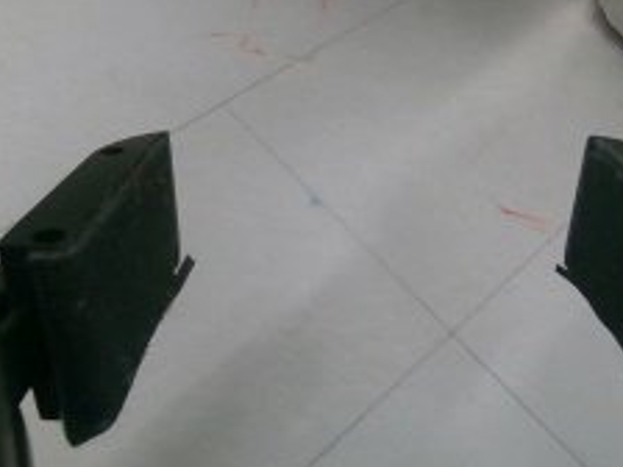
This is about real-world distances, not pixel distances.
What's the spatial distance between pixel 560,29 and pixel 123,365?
18.7 cm
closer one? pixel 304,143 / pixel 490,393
pixel 490,393
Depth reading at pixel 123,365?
8.9 cm
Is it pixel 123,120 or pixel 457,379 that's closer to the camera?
pixel 457,379
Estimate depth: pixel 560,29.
20.7 cm
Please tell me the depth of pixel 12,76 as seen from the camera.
18.0 cm
